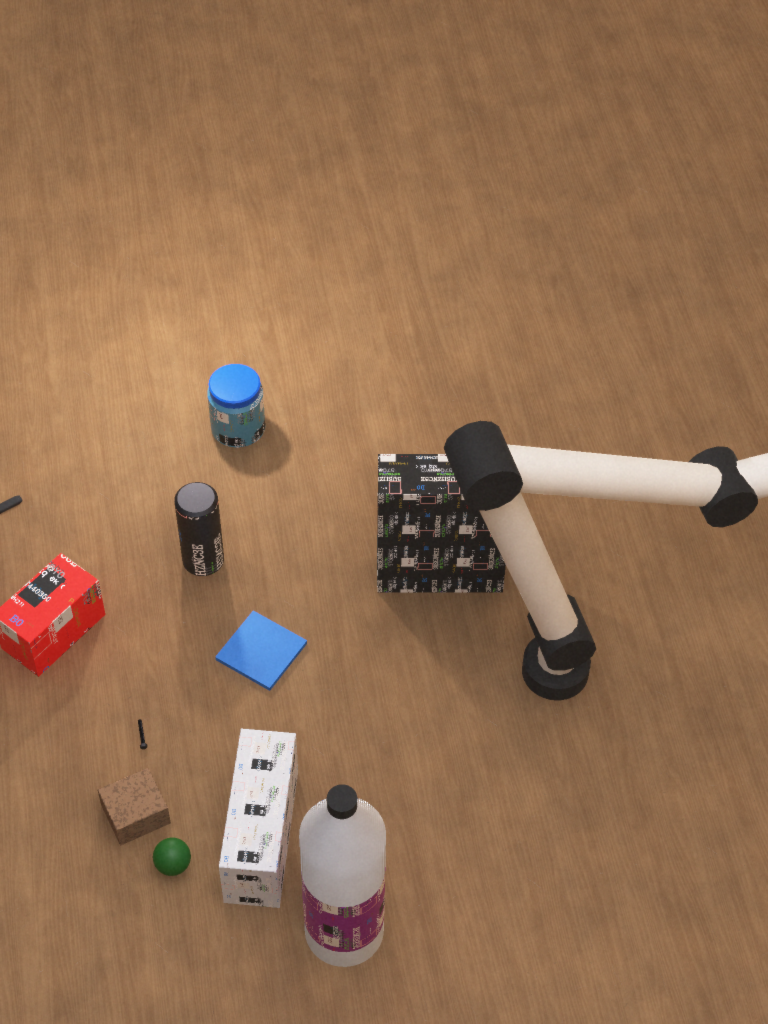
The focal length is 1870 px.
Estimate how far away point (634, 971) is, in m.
2.05
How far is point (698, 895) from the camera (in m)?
2.10
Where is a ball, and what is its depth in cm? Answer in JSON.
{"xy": [171, 856], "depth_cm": 207.9}
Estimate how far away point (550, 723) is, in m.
2.23
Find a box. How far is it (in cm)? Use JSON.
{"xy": [50, 614], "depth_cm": 222.5}
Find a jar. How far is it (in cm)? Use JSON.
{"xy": [236, 405], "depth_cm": 240.4}
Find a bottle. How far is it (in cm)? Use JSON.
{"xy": [343, 877], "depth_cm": 186.6}
